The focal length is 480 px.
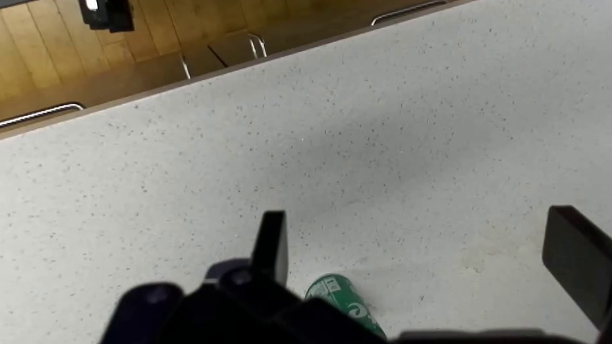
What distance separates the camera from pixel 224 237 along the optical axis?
47.0cm

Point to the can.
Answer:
[341,296]

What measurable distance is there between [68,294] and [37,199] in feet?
0.311

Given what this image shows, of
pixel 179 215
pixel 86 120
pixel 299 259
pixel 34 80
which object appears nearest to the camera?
pixel 86 120

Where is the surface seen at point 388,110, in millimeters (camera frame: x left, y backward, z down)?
(-82, -474, -61)

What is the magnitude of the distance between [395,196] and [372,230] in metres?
0.044

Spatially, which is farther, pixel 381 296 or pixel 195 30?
pixel 195 30

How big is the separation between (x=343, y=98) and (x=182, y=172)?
0.165 meters

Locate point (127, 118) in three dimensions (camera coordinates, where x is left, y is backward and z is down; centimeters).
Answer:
(15.1, -41.4, -4.5)

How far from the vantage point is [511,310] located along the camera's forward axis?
603 millimetres

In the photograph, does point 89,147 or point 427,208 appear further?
point 427,208

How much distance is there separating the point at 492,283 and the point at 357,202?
22.0 centimetres

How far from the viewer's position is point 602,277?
0.401ft

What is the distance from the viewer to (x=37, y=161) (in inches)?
15.98

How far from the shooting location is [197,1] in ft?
4.239

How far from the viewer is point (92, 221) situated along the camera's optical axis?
433 mm

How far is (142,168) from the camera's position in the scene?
1.409ft

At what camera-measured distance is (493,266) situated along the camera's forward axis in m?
0.572
